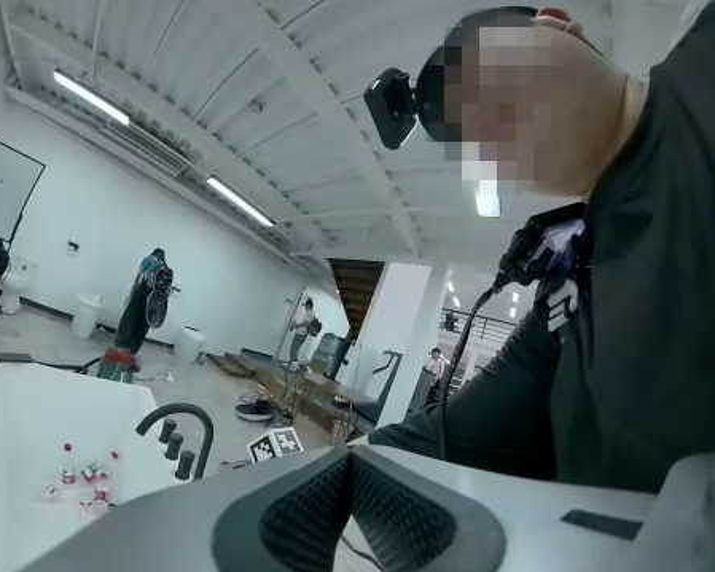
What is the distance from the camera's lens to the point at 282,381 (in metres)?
3.629

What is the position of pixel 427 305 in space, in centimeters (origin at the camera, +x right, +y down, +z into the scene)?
(94.1, 24.2, 315.9)

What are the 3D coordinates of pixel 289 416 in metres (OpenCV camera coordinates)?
(-0.909, 1.708, 2.778)

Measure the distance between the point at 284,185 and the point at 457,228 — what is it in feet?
8.009

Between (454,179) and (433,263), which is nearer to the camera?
(454,179)

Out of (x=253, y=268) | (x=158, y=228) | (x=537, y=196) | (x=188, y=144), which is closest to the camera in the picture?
(x=537, y=196)

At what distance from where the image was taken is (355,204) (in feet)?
10.803

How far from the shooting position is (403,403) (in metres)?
2.784

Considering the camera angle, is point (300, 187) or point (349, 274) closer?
point (300, 187)

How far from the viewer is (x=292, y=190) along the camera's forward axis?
3429 mm

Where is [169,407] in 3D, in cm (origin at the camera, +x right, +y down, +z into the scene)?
(-43.7, 26.4, 41.7)

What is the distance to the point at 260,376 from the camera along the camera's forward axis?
12.813 feet

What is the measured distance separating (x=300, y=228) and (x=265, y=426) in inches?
124.26

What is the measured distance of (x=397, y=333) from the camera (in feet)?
12.546

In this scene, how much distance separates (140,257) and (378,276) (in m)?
4.130

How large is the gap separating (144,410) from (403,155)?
2709 mm

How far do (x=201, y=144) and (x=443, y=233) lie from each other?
329.2 cm

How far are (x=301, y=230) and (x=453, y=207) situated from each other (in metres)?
2.551

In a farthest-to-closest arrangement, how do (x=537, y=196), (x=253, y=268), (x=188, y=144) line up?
(x=253, y=268) → (x=188, y=144) → (x=537, y=196)

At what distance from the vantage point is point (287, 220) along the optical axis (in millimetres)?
3839

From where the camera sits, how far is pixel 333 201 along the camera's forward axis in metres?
3.389

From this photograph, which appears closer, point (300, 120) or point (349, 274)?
point (300, 120)

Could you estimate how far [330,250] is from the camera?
4456 millimetres
